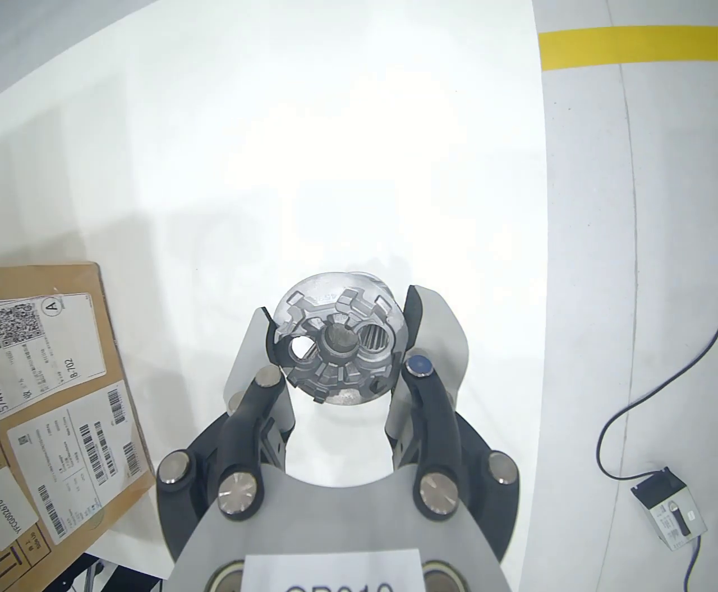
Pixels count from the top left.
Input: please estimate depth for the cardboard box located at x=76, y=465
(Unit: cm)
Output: 19.5 centimetres.
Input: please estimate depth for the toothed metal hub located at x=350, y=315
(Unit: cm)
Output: 10.0 centimetres.
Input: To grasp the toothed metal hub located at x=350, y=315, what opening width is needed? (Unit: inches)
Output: 1.9 inches.
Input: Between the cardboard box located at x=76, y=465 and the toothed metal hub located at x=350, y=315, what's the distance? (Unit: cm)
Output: 27.2 centimetres.
